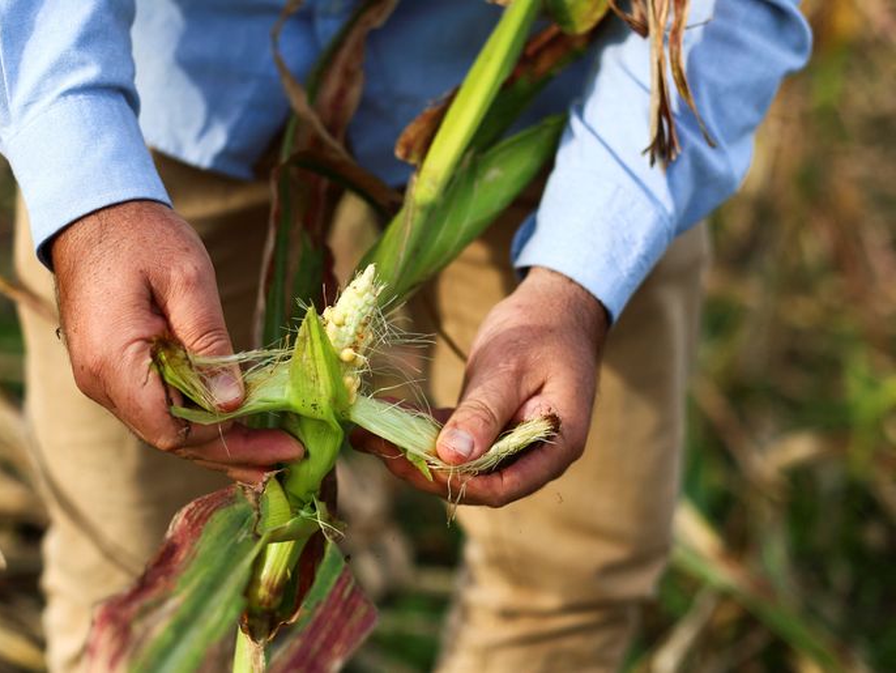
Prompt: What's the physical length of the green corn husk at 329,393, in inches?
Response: About 7.9 inches

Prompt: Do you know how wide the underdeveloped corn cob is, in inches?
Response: About 0.9 inches

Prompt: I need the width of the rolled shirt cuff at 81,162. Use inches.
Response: About 2.7 inches

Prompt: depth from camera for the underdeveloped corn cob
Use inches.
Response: About 33.9 inches

